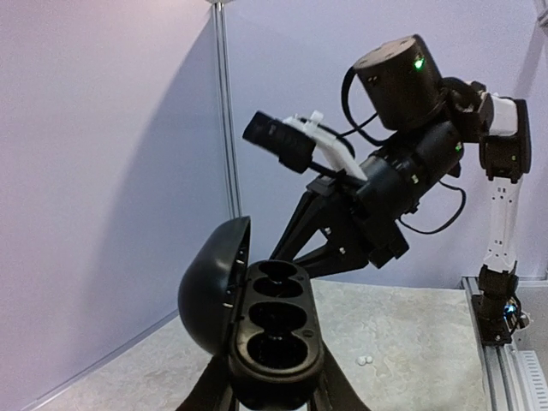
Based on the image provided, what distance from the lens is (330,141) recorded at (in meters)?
0.207

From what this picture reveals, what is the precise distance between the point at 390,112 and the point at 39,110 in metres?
0.574

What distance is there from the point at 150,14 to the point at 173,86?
0.703 ft

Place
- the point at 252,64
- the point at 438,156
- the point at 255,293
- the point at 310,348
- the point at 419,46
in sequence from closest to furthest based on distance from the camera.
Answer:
the point at 310,348
the point at 255,293
the point at 419,46
the point at 438,156
the point at 252,64

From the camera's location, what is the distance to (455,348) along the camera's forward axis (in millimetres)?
447

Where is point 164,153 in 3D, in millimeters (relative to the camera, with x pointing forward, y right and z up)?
(720, -278, 125)

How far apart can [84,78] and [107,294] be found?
0.470 metres

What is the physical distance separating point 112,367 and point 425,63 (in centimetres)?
70.0

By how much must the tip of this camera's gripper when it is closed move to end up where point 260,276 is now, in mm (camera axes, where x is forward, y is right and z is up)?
(4, -4, 27)

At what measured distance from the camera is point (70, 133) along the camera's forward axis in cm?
47.7

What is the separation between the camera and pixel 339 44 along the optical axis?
2.408ft

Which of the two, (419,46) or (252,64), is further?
(252,64)

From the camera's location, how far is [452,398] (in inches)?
13.12

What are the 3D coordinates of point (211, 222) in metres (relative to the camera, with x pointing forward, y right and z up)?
(0.899, -0.189, -0.064)

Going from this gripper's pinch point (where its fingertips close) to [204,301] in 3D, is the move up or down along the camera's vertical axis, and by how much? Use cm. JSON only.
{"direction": "up", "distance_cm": 2.8}

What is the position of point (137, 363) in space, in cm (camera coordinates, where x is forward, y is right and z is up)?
(50.1, -28.0, -33.8)

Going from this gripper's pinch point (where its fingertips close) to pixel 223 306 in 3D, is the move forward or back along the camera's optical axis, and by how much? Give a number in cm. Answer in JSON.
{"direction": "back", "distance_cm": 2.4}

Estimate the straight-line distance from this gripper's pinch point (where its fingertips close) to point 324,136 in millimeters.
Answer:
157

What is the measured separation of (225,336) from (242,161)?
0.914 metres

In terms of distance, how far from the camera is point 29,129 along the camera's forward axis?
1.300ft

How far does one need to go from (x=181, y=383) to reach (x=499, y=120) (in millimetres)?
676

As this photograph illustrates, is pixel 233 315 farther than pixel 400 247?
No

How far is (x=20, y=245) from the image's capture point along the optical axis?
38.6 centimetres

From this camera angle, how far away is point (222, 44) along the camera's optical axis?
885 millimetres

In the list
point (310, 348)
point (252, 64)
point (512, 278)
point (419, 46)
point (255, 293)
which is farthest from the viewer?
point (252, 64)

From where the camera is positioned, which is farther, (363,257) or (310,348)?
(363,257)

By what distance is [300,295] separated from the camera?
0.094 metres
